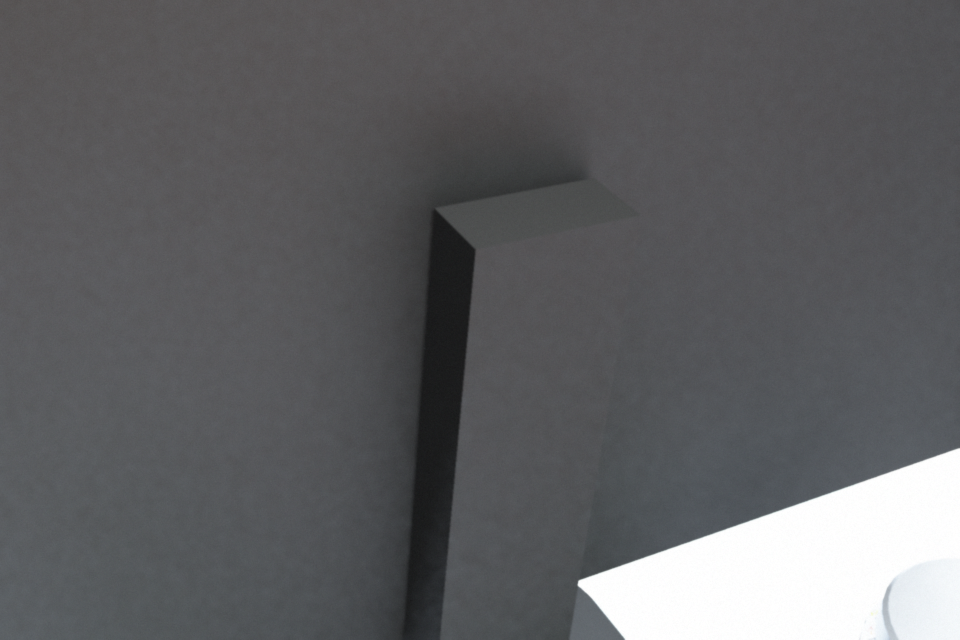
distance point x=607, y=504 to point x=597, y=579 (cm) = 17.2
range to point x=743, y=441 (cm) = 51.5
farther of point x=953, y=446 and point x=144, y=125 = point x=953, y=446
point x=690, y=384 z distance from camera (cm) = 47.9
